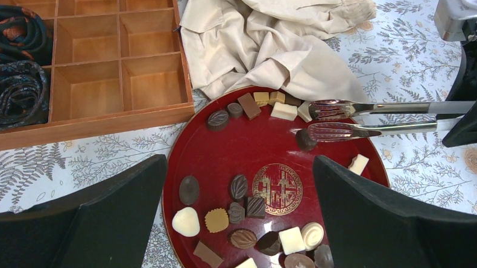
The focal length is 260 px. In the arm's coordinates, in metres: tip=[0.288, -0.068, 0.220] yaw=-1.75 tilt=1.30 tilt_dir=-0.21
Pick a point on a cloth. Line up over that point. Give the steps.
Cloth: at (19, 36)
Going straight down, the gripper lands at: (226, 205)
Offset right in the picture ≈ -0.271 m
Offset up in the picture ≈ 0.194 m
Picture right, in the arm's axes = (cos(yaw), sin(yaw)) = (cos(-1.75), sin(-1.75)) = (-0.178, -0.984)
Picture up, in the arm's axes = (-sin(yaw), cos(yaw)) = (0.984, -0.178)
Move = offset right * picture right + offset up * picture up = -0.271 * (-0.178, -0.984) + 0.194 * (0.984, -0.178) = (0.239, 0.232) m
Goal = tip + move = (0.288, -0.068) + (0.239, 0.232) = (0.527, 0.164) m
Length of the move = sqrt(0.239^2 + 0.232^2) = 0.333 m
Lined up before the move (within 0.02 m)? 0.333 >= 0.02, so no
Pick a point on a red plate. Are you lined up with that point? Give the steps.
Red plate: at (252, 150)
Going straight down, the gripper lands at: (226, 205)
Offset right in the picture ≈ 0.035 m
Offset up in the picture ≈ 0.076 m
Picture right, in the arm's axes = (cos(yaw), sin(yaw)) = (cos(-1.75), sin(-1.75)) = (-0.178, -0.984)
Picture up, in the arm's axes = (-sin(yaw), cos(yaw)) = (0.984, -0.178)
Move = offset right * picture right + offset up * picture up = 0.035 * (-0.178, -0.984) + 0.076 * (0.984, -0.178) = (0.069, -0.048) m
Goal = tip + move = (0.288, -0.068) + (0.069, -0.048) = (0.357, -0.116) m
Length of the move = sqrt(0.069^2 + (-0.048)^2) = 0.084 m
Lined up (within 0.02 m)? 0.084 >= 0.02, so no
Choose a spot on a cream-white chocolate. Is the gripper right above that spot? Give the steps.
Cream-white chocolate: at (312, 231)
Going straight down, the gripper lands at: (226, 205)
Offset right in the picture ≈ 0.110 m
Offset up in the picture ≈ -0.031 m
Picture right, in the arm's axes = (cos(yaw), sin(yaw)) = (cos(-1.75), sin(-1.75)) = (-0.178, -0.984)
Picture up, in the arm's axes = (-sin(yaw), cos(yaw)) = (0.984, -0.178)
Move = offset right * picture right + offset up * picture up = 0.110 * (-0.178, -0.984) + (-0.031) * (0.984, -0.178) = (-0.050, -0.103) m
Goal = tip + move = (0.288, -0.068) + (-0.050, -0.103) = (0.238, -0.171) m
Length of the move = sqrt((-0.050)^2 + (-0.103)^2) = 0.114 m
Lined up (within 0.02 m)? 0.114 >= 0.02, so no
